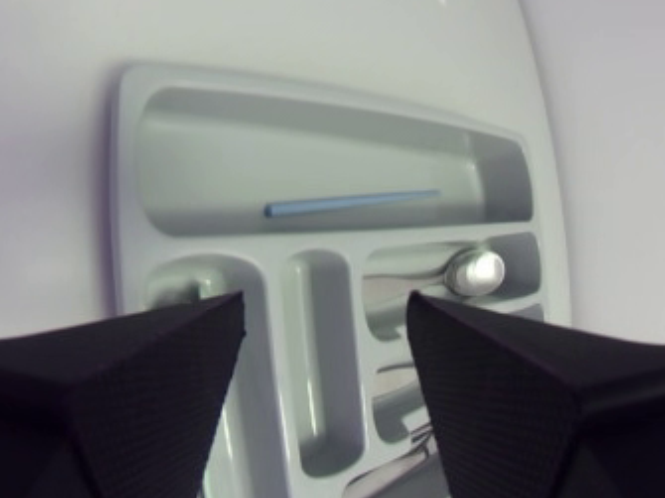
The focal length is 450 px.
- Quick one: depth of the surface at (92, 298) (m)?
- About 0.194 m
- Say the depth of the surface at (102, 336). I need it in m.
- About 0.071 m
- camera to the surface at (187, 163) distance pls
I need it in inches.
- About 9.1 in
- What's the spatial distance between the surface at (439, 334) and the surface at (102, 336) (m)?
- About 0.070 m
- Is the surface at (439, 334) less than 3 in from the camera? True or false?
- False
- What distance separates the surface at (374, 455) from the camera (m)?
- About 0.243 m
